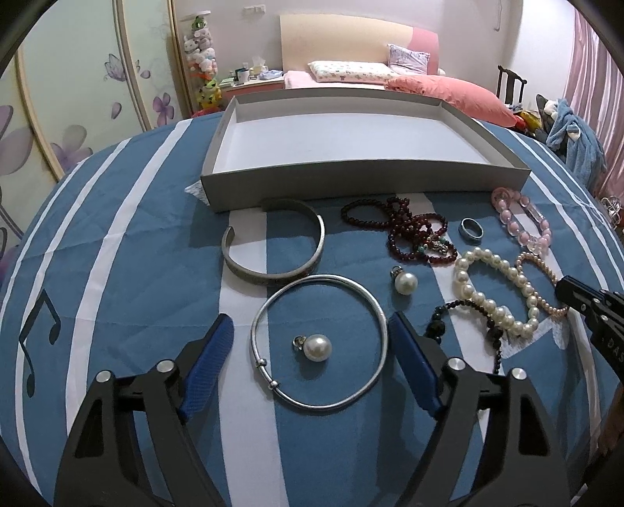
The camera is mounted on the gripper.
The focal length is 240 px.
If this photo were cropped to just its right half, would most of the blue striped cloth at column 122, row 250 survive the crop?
No
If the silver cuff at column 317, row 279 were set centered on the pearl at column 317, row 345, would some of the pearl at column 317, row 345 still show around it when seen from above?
No
